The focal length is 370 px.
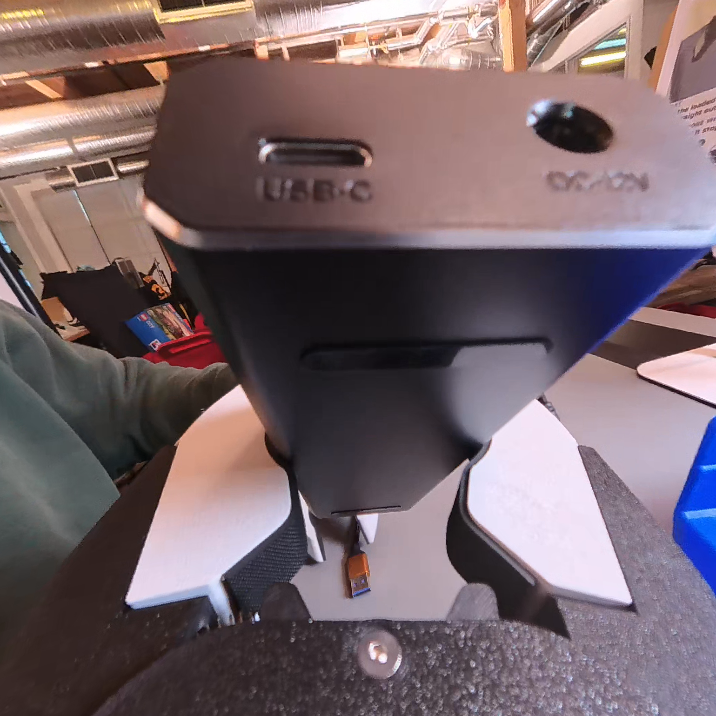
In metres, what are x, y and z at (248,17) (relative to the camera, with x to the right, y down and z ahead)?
(-0.807, -2.554, 3.172)

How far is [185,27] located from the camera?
3141 mm

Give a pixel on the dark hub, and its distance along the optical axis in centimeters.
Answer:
[415,331], 4.1 centimeters

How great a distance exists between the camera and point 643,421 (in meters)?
0.332

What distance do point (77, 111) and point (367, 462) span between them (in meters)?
6.479

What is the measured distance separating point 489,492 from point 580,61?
269.40 inches

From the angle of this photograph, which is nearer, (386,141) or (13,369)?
(386,141)

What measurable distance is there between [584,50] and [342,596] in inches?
255.66

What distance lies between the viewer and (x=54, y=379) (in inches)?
16.03

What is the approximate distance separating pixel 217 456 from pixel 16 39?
434.9 cm

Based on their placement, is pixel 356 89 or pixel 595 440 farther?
pixel 595 440

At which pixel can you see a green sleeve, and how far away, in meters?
[133, 400], 0.480 meters

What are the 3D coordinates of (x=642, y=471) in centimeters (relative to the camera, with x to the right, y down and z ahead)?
(22.5, 9.1, 27.4)

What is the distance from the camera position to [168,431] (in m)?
0.480

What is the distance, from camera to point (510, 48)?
3.982 metres

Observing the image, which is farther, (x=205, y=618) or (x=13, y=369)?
(x=13, y=369)

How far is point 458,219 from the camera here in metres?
0.031

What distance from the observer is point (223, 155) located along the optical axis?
0.032 metres

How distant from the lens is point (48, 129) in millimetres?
4956
